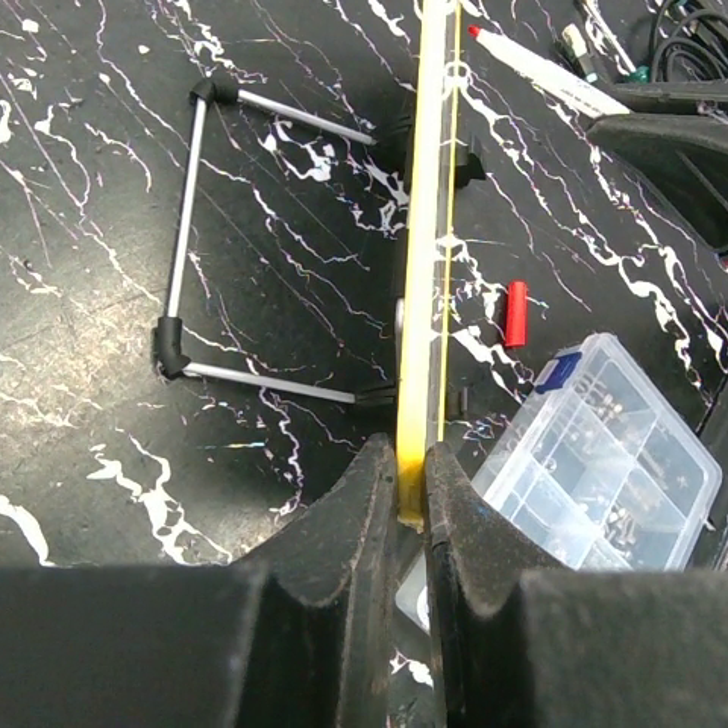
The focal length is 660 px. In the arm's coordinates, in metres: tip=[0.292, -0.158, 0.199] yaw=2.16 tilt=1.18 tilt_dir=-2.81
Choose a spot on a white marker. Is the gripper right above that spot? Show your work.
White marker: pixel (549, 76)
Spot straight below the gripper: (206, 485)
Error right in the image: about 0.088 m
Error up in the image: about 0.159 m
Image right, in the arm's axes = (cos(yaw), sin(yaw)) = (cos(2.16), sin(2.16)) = (-0.556, 0.831)
Image up, in the arm's axes = (-sin(yaw), cos(yaw)) = (-0.831, -0.556)
Move = error right * image right + error up * image up = 0.088 * (-0.556, 0.831) + 0.159 * (-0.831, -0.556) = (-0.181, -0.015) m
New position = tip + move = (0.292, -0.158) + (-0.181, -0.015) = (0.111, -0.173) m
Distance to move = sqrt((-0.181)^2 + (-0.015)^2) = 0.182 m
Lined up (within 0.02 m)? 0.182 >= 0.02, so no
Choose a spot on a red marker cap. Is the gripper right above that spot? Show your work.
Red marker cap: pixel (517, 291)
Spot straight below the gripper: (206, 485)
Error right in the image: about 0.180 m
Error up in the image: about 0.125 m
Image right, in the arm's axes = (cos(yaw), sin(yaw)) = (cos(2.16), sin(2.16)) = (-0.556, 0.831)
Image up, in the arm's axes = (-sin(yaw), cos(yaw)) = (-0.831, -0.556)
Move = error right * image right + error up * image up = 0.180 * (-0.556, 0.831) + 0.125 * (-0.831, -0.556) = (-0.204, 0.080) m
New position = tip + move = (0.292, -0.158) + (-0.204, 0.080) = (0.088, -0.078) m
Distance to move = sqrt((-0.204)^2 + 0.080^2) = 0.219 m
Lined up (within 0.02 m)? 0.219 >= 0.02, so no
